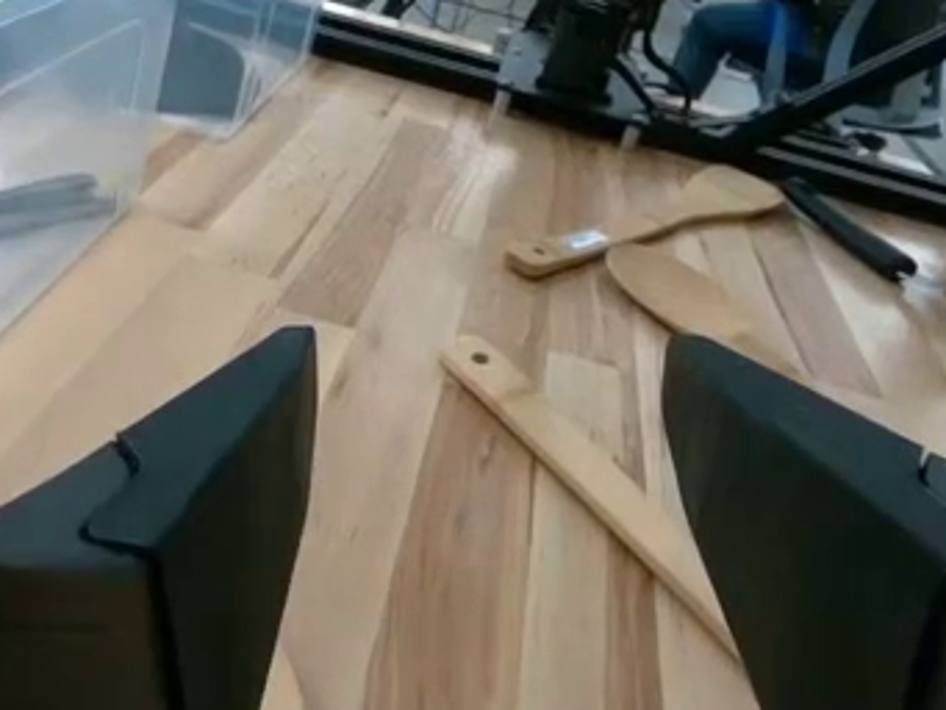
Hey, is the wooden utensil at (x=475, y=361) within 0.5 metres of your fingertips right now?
Yes
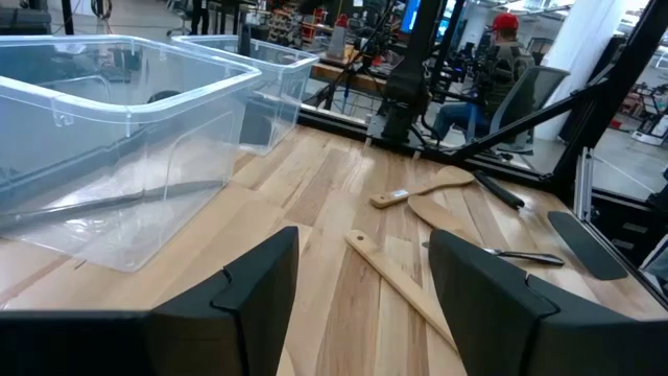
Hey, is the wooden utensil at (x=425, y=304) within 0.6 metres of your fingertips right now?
Yes
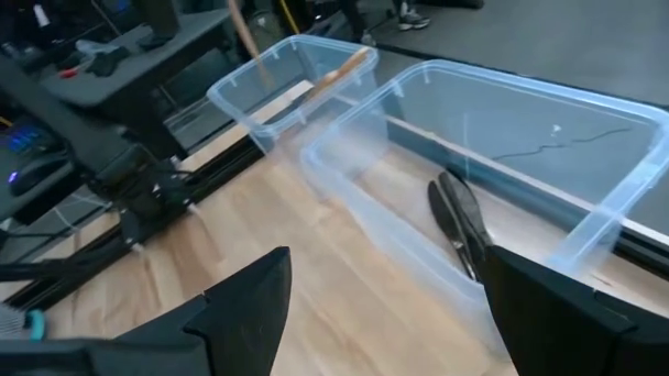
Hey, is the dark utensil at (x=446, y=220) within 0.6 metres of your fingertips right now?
Yes
